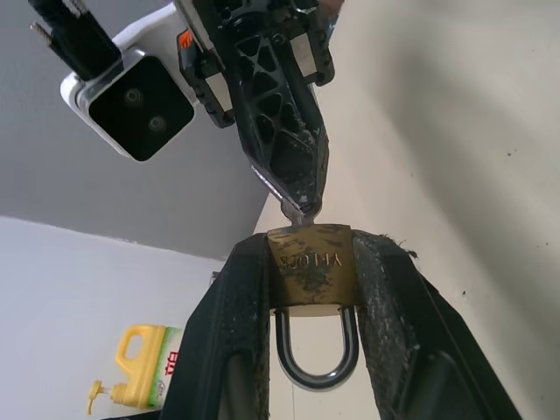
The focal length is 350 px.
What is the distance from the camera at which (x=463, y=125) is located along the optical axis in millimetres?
193

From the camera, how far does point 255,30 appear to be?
122mm

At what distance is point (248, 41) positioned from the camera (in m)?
0.123

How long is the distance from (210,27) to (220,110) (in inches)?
1.45

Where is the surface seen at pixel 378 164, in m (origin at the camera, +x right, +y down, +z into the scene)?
(0.079, -0.038, 0.277)

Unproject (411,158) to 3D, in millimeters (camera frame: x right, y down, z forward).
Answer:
(90, -37, 235)

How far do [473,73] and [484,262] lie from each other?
10.9cm

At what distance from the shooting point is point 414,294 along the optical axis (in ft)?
0.213

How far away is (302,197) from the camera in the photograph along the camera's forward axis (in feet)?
0.341

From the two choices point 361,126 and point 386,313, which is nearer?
point 386,313

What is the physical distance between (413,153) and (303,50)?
5.15 inches

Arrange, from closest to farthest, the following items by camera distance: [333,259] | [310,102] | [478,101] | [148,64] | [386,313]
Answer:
[386,313], [333,259], [310,102], [148,64], [478,101]

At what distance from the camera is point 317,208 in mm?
104

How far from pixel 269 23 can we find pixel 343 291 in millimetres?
97

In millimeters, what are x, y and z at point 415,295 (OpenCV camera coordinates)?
(25, 16, 65)

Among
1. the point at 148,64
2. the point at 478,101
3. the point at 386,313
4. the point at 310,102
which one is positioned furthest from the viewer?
the point at 478,101

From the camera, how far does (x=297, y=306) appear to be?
0.085m

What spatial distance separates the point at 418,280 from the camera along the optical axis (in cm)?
6.8

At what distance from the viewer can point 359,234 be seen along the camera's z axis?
0.089 m

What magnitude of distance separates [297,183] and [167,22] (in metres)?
0.098

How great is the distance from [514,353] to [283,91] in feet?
0.435

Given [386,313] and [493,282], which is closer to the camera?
[386,313]

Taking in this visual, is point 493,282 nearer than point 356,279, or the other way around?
point 356,279
